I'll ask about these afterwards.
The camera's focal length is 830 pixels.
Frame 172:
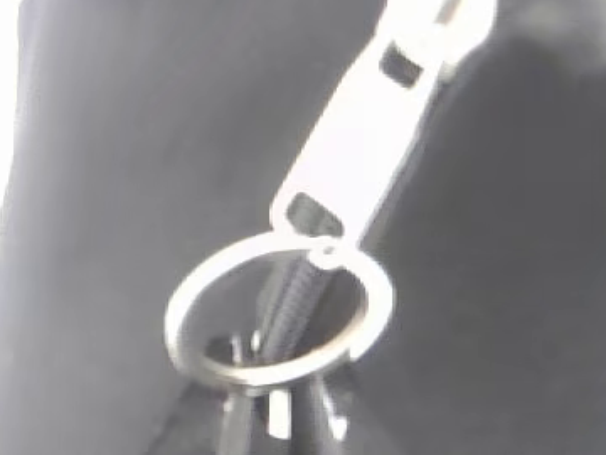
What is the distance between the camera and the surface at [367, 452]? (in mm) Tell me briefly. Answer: Roughly 89 millimeters from the viewpoint.
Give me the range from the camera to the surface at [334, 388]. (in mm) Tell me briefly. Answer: The depth is 103 millimeters.
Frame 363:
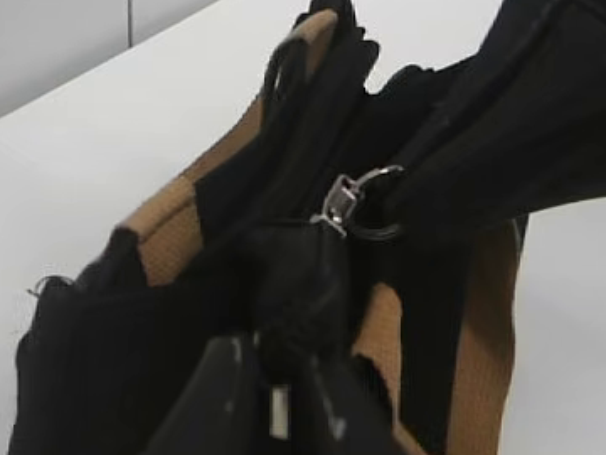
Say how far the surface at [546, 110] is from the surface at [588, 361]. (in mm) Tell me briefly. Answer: That's roughly 293 millimeters.
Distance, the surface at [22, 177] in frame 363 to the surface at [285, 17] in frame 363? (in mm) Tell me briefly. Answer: 281 millimeters or so.
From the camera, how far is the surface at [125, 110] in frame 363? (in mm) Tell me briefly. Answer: 574 millimeters.
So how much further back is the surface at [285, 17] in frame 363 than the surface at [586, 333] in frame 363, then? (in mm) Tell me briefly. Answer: Roughly 196 millimeters.
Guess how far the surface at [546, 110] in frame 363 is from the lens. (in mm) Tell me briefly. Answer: Approximately 224 millimeters.
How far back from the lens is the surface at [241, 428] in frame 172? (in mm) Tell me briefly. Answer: Somewhere near 93 millimeters.
